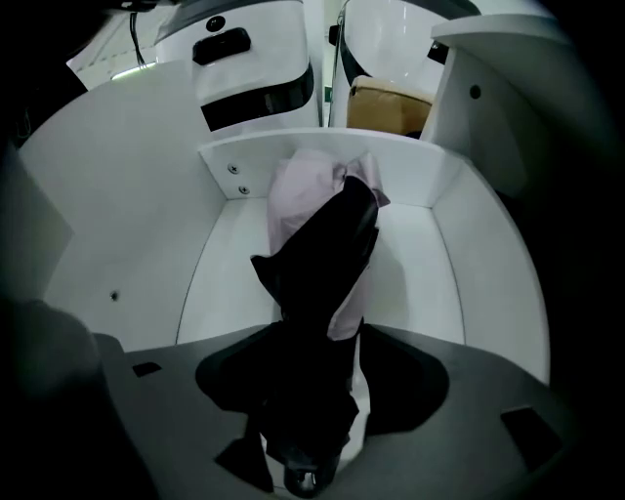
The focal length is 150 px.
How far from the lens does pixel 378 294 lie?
0.121m

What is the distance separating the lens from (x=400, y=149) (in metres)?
0.114

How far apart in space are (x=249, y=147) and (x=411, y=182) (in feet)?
0.588

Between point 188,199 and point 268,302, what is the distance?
0.139 m

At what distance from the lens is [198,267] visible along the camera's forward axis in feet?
0.477

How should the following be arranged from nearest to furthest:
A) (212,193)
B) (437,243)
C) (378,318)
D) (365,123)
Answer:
(378,318)
(437,243)
(212,193)
(365,123)

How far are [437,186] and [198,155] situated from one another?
0.915ft

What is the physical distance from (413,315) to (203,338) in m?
0.198

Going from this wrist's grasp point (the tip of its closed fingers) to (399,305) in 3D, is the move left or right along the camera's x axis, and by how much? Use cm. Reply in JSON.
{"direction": "right", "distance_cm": 8.3}

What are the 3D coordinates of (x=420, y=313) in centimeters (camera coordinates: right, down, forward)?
(9.5, 5.7, 10.8)

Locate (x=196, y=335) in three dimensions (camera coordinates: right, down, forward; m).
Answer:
(-0.117, 0.085, 0.112)

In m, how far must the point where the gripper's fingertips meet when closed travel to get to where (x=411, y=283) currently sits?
0.103

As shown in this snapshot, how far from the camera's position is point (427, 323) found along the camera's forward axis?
0.338 feet

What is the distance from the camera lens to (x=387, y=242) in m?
0.143

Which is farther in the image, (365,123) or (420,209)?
(365,123)

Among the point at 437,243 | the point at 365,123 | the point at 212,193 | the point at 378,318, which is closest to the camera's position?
the point at 378,318

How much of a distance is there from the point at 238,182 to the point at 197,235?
0.082 meters

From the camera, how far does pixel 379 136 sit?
0.355ft

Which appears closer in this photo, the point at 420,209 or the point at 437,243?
the point at 437,243

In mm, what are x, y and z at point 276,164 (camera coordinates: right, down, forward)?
(-39, -92, 142)

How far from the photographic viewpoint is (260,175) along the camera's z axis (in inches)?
6.08

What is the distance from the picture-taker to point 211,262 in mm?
147

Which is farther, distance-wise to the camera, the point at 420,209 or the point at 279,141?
the point at 420,209

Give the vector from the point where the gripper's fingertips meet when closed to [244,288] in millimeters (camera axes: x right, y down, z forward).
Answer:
(-59, -16, 25)

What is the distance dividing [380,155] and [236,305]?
7.88 inches

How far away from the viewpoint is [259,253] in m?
0.148
